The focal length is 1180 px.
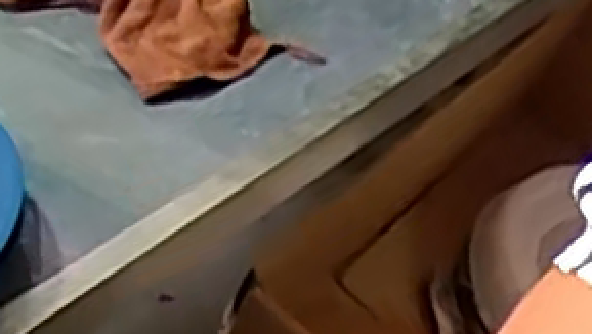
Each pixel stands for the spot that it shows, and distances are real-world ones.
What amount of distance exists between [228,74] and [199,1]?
0.076m

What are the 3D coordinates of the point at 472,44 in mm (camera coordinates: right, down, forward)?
(140, -98, 948)

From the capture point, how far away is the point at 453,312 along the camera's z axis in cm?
111.9

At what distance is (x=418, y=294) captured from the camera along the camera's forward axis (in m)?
1.190

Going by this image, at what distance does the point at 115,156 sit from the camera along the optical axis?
799mm

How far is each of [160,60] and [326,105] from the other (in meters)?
0.126

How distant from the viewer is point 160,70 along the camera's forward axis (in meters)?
0.850

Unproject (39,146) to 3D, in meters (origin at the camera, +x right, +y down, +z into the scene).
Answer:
(-0.172, -0.014, 0.782)

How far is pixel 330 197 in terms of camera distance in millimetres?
904

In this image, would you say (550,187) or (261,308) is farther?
(550,187)

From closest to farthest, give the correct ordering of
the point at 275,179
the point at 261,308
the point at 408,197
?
the point at 275,179 < the point at 261,308 < the point at 408,197

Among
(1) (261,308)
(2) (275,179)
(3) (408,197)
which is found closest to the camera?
(2) (275,179)

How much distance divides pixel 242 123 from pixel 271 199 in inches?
2.37

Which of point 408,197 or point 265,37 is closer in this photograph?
point 265,37

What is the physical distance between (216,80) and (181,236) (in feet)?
0.562

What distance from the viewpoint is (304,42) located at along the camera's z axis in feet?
2.974

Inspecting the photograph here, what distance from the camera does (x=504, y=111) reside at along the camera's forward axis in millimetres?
1259

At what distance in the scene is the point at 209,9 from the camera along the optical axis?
0.899m

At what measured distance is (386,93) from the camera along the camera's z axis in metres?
0.865

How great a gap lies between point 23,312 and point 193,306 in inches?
17.86

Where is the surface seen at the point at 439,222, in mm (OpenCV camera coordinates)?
(147, 57, 1218)

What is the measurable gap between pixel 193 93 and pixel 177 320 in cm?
31.9

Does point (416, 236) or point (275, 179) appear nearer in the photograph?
point (275, 179)
